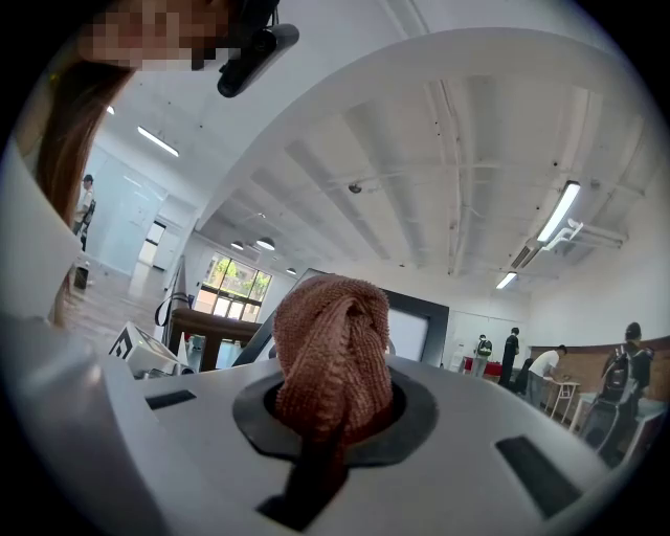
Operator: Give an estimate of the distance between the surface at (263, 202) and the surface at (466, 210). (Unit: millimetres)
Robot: 5669 millimetres
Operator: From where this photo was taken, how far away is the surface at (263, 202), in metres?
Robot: 4.813 metres
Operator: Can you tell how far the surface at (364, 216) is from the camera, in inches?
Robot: 167.9 inches
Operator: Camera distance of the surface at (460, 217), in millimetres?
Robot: 2633 millimetres
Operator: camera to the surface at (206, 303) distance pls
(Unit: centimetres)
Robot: 697.0 centimetres
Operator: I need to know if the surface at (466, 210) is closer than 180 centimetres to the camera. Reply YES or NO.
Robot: NO
